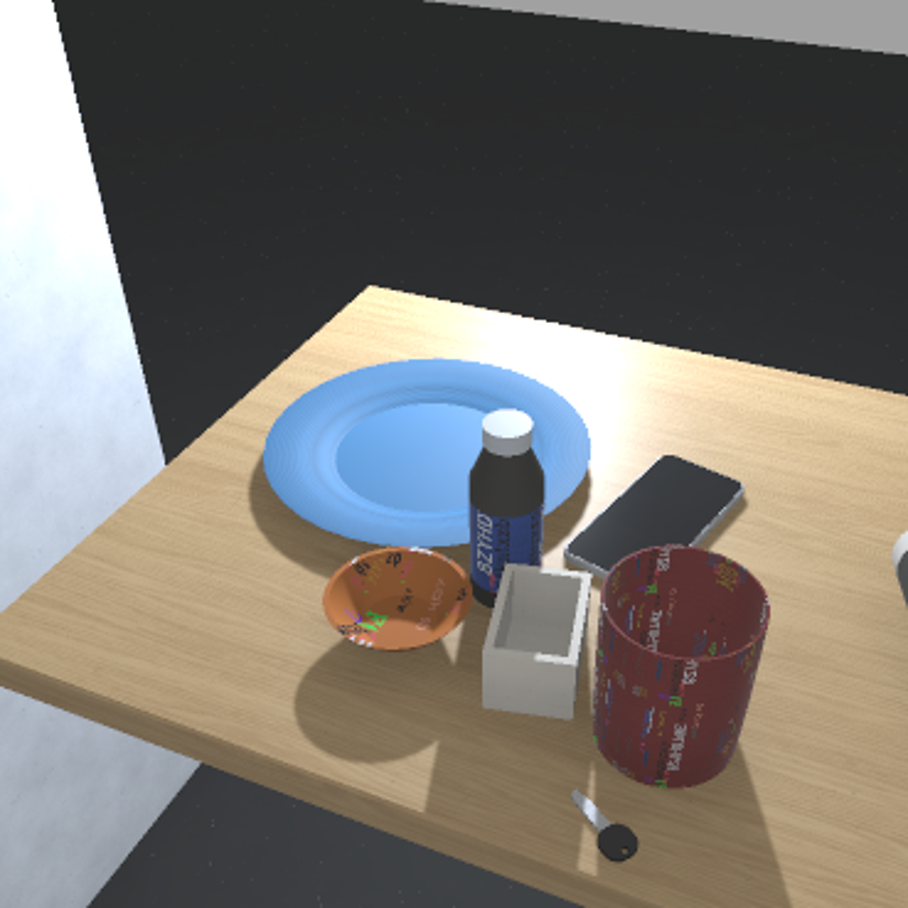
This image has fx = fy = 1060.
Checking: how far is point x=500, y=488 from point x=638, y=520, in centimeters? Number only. 15.5
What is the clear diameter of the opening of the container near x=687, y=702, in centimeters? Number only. 8.4
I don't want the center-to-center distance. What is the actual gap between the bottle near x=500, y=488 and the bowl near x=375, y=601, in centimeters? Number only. 0.8
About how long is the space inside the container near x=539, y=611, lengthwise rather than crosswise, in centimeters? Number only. 6.8
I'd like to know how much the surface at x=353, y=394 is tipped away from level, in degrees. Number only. 11
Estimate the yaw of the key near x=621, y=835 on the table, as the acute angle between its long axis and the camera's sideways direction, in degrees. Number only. 59
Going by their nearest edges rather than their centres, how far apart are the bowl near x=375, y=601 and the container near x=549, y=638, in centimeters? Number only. 1.8
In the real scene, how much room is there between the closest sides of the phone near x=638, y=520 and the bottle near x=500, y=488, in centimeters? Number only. 2.5
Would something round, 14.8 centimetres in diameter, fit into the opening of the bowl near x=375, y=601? nope
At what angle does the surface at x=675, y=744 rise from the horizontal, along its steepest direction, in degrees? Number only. 89
